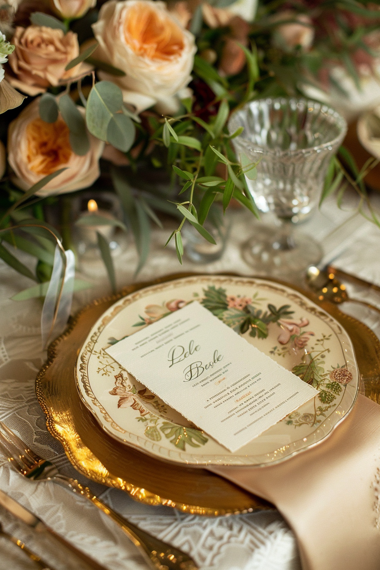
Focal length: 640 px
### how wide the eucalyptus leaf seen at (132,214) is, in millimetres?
20 mm

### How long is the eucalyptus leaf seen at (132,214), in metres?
0.108 m

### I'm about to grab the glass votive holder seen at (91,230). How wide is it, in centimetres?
5.9 cm

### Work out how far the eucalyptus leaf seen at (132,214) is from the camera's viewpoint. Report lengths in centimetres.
70.5 cm

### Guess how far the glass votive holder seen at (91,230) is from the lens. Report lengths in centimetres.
73.0 cm

